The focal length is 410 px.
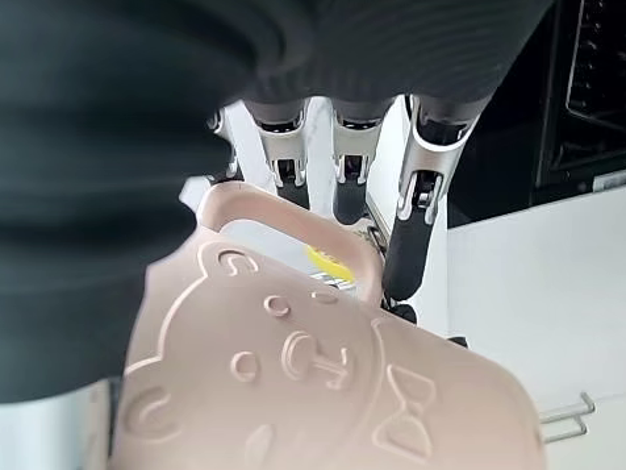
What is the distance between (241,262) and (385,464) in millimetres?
58

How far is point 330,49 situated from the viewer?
72mm

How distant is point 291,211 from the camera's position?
154 mm

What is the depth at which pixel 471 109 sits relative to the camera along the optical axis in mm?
99

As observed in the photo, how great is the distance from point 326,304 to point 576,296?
0.623 metres

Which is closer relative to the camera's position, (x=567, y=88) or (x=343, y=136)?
(x=343, y=136)

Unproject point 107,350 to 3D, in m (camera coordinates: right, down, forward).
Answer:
(-0.031, 0.018, 0.061)

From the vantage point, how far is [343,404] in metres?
0.089

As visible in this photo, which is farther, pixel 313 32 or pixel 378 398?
pixel 378 398

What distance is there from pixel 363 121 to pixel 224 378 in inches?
3.52

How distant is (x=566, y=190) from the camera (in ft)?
1.636

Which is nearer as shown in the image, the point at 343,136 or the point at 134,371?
the point at 134,371

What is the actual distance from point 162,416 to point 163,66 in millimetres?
64

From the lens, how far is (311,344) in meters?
0.094

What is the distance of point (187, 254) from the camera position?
101 mm

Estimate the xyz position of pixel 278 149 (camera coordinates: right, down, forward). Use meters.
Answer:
(-0.013, -0.030, 0.151)

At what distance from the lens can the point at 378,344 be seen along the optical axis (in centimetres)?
10.1
